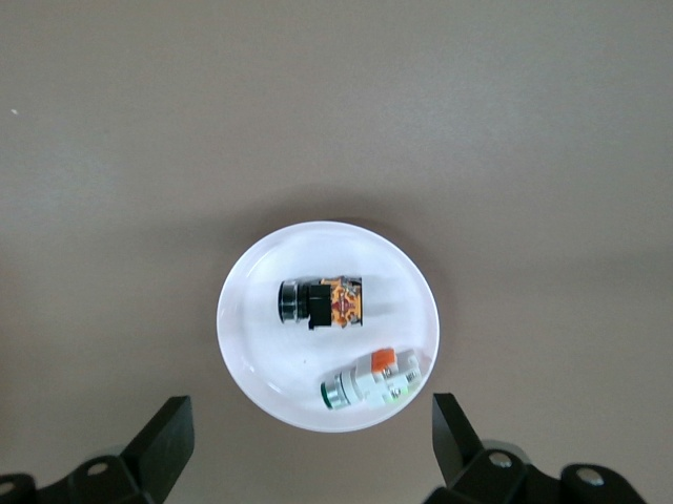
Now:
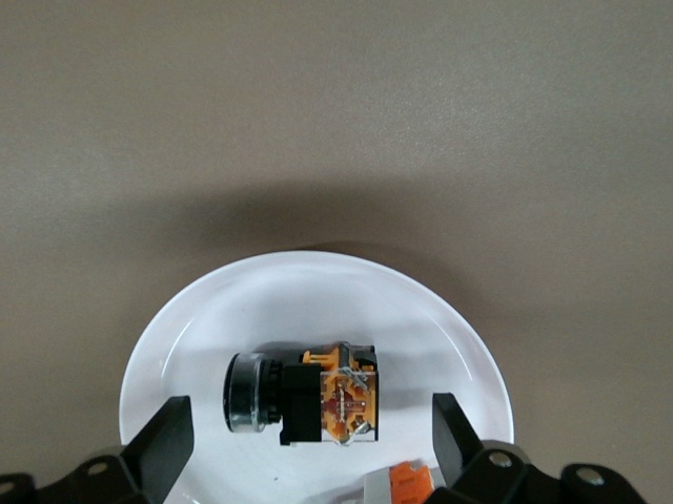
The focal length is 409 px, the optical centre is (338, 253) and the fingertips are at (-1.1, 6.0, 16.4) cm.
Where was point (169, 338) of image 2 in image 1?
[244, 275]
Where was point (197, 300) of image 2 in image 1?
[260, 252]
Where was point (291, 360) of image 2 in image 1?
[314, 283]
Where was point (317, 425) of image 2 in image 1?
[328, 316]
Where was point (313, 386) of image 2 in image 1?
[326, 294]
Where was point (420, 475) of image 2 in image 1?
[388, 353]
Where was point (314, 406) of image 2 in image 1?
[326, 305]
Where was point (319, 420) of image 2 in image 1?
[329, 313]
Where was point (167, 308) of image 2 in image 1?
[242, 258]
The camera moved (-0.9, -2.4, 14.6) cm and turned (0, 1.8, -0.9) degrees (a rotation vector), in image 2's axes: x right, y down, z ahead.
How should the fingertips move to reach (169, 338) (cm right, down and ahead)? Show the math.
In image 1: (244, 275)
Lens distortion: small
Corrected for the turn = (244, 275) rotated by (0, -1.8, 0.9) degrees = (230, 274)
Parallax in y = 274 − 338 = -64 px
Pixels from centre = 274 − 253 = 21 px
Depth = (focal length × move down − pixels from centre × move ahead) ÷ parallax = (409 × (-2.4) − 21 × 14.6) ÷ (-64) = (-981.6 − 306.6) ÷ (-64) = -1288.2 ÷ (-64) = 20.1 cm
Right of the camera = (x − centre x) × depth ÷ focal length = (169 − 338) × 20.1 ÷ 409 = -8.3 cm
Down from the camera = (y − centre y) × depth ÷ focal length = (338 − 253) × 20.1 ÷ 409 = 4.2 cm
From the fingertips = (right, down, depth) − fingertips = (-8.3, 4.2, 20.1) − (-1.1, 6.0, 16.4) = (-7.2, -1.8, 3.7) cm
Would closing now pinch that exact spot? no
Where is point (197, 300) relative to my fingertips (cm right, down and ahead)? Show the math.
In image 1: (260, 252)
Lens distortion: small
Corrected for the turn = (260, 252) rotated by (0, -1.8, 0.9) degrees = (247, 251)
Parallax in x = 247 − 197 = 50 px
Pixels from centre = 247 − 338 = -91 px
Depth = (focal length × move right − pixels from centre × move ahead) ÷ parallax = (409 × (-0.9) − (-91) × 14.6) ÷ 50 = (-368.1 − (-1328.6)) ÷ 50 = 960.5 ÷ 50 = 19.2 cm
Right of the camera = (x − centre x) × depth ÷ focal length = (197 − 338) × 19.2 ÷ 409 = -6.6 cm
Down from the camera = (y − centre y) × depth ÷ focal length = (300 − 253) × 19.2 ÷ 409 = 2.2 cm
From the fingertips = (right, down, depth) − fingertips = (-6.6, 2.2, 19.2) − (-1.1, 6.0, 16.4) = (-5.5, -3.8, 2.8) cm
Would closing now pinch that exact spot? no
